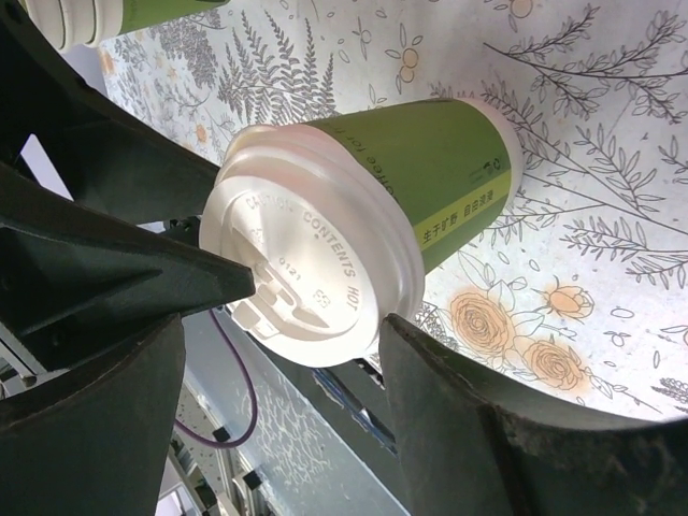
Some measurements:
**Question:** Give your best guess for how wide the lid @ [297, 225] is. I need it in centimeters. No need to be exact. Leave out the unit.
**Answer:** 7

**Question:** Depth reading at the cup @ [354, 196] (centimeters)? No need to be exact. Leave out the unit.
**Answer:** 13

